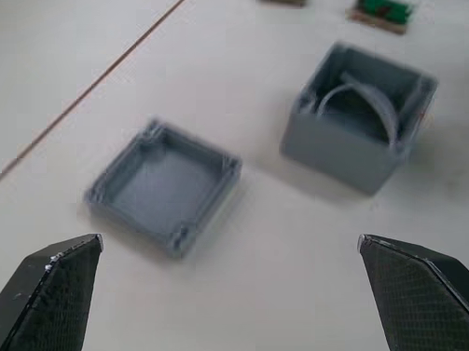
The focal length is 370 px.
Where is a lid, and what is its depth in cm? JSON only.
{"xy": [163, 185], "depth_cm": 23.5}
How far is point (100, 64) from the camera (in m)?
0.293
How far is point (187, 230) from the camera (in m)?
0.209
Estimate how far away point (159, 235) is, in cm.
21.1
